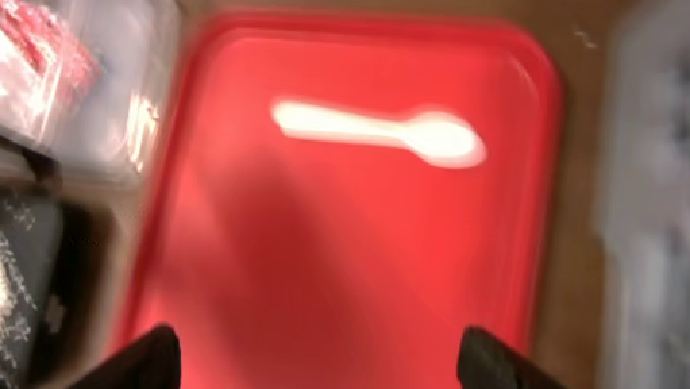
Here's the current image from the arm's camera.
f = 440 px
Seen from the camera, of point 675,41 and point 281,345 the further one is point 281,345.
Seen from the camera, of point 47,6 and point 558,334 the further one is point 47,6.
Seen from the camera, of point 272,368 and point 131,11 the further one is point 131,11.
